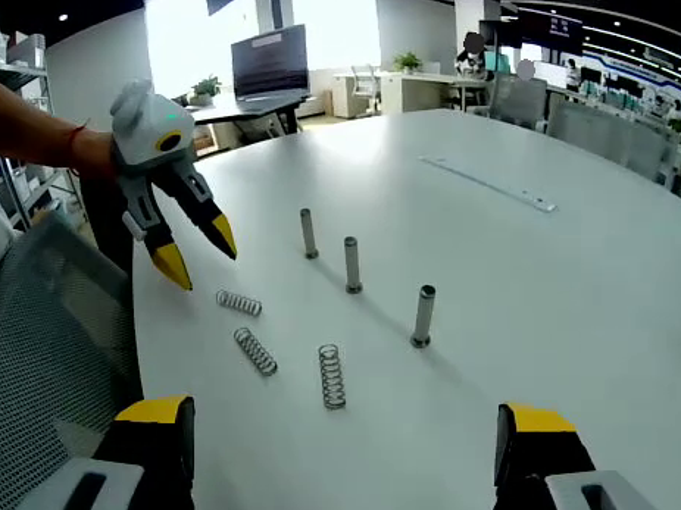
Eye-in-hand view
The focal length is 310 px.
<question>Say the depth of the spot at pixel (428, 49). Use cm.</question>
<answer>469.8cm</answer>
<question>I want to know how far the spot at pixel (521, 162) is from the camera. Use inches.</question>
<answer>23.6in</answer>
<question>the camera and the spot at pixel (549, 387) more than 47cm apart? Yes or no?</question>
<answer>no</answer>
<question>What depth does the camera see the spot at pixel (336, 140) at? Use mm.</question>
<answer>775mm</answer>
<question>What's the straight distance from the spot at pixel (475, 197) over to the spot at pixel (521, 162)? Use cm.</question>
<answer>26.6cm</answer>
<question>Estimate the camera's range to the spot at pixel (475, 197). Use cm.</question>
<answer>45.9cm</answer>
